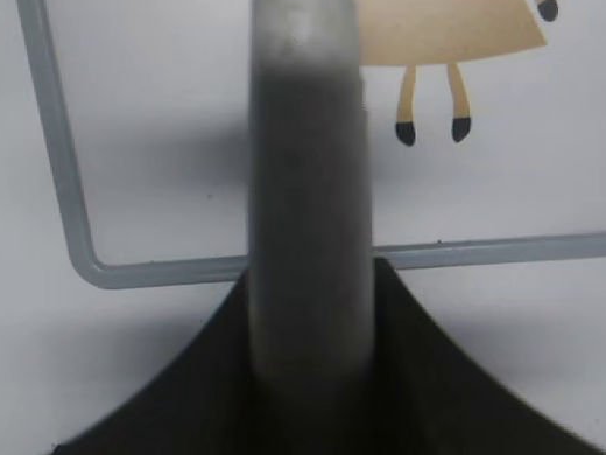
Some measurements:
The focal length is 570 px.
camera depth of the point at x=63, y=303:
7.8 inches
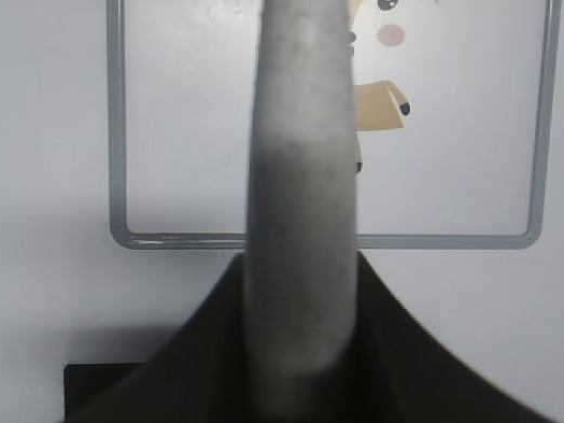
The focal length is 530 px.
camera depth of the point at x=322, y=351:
3.3 inches
